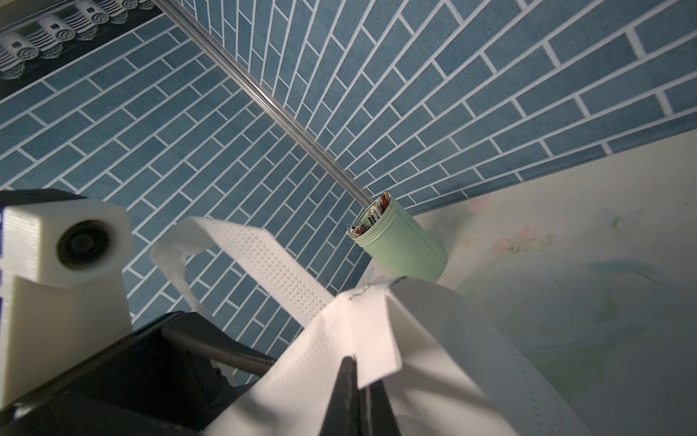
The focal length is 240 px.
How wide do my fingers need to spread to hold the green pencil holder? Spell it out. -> Ten centimetres.
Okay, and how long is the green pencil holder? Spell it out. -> Sixteen centimetres.
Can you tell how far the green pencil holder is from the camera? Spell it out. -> Forty-three centimetres.
